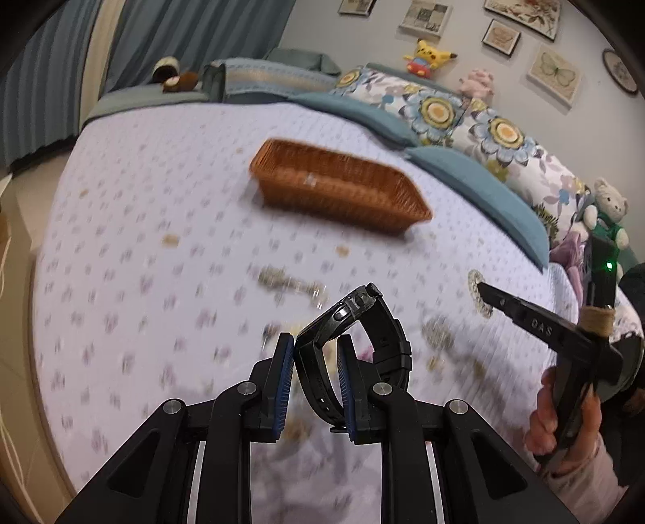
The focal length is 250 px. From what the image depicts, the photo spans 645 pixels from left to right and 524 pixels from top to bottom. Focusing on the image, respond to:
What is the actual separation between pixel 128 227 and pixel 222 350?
198 mm

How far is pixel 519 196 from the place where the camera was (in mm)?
683

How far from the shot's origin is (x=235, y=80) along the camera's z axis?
32.50 inches

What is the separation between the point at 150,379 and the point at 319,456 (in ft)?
0.443

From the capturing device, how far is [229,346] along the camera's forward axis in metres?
0.187

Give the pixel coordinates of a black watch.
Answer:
[355, 323]

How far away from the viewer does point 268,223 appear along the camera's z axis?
1.060ft

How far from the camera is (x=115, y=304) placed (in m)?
0.169

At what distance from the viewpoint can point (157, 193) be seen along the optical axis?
294 mm

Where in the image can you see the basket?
(339,186)

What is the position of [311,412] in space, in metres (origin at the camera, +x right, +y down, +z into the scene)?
(-0.005, 0.103, 0.168)

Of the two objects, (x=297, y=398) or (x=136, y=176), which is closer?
(x=297, y=398)

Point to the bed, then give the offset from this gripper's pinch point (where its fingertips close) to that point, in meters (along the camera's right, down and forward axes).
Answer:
[161,202], offset (-0.214, -0.136, 0.154)

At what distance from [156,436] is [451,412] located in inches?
3.66

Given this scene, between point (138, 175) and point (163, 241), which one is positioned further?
point (138, 175)

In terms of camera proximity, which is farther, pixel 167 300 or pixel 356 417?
pixel 167 300

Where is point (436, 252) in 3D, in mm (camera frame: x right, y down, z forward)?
(210, -40, 403)

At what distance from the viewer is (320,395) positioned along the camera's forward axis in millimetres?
110

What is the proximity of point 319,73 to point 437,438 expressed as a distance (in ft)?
5.324

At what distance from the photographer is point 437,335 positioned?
265mm
